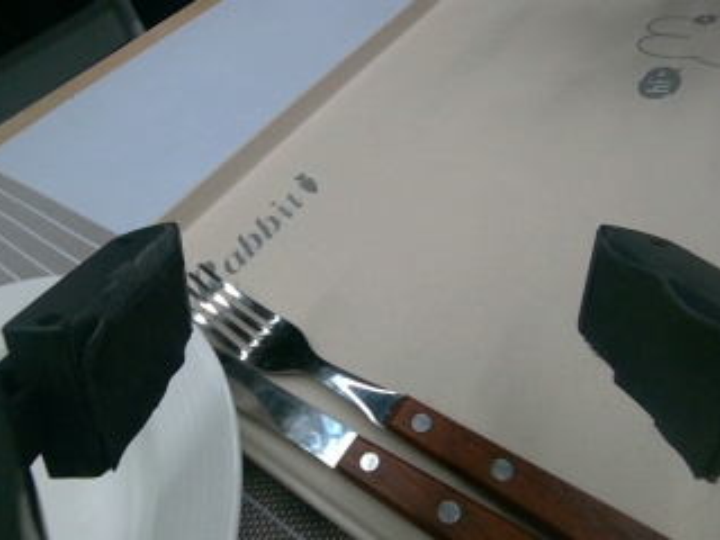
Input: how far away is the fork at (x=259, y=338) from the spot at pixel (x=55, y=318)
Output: 130 millimetres
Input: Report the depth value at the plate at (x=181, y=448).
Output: 143 millimetres
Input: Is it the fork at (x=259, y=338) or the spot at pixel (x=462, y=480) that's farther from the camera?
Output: the fork at (x=259, y=338)
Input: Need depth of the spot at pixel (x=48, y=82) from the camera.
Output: 1553 millimetres
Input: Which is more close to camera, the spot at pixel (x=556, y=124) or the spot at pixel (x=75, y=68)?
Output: the spot at pixel (x=556, y=124)
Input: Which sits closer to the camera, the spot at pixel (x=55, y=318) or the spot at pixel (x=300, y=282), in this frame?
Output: the spot at pixel (x=55, y=318)
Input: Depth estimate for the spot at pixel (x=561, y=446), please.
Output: 148 millimetres
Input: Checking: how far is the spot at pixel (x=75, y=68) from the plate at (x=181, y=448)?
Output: 1860 millimetres
